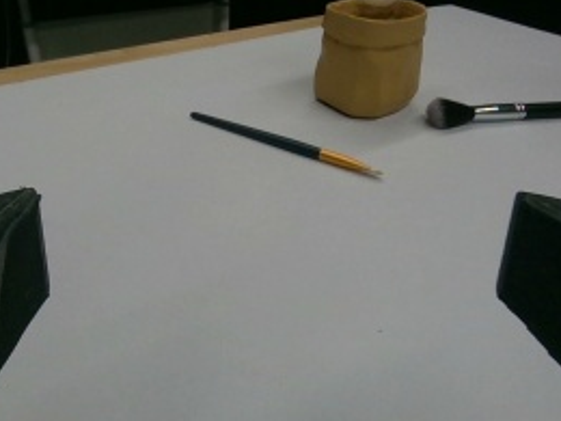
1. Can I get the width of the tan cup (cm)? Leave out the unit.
7.6
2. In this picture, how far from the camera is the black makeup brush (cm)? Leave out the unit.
36.4
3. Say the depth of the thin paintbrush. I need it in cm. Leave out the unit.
33.0
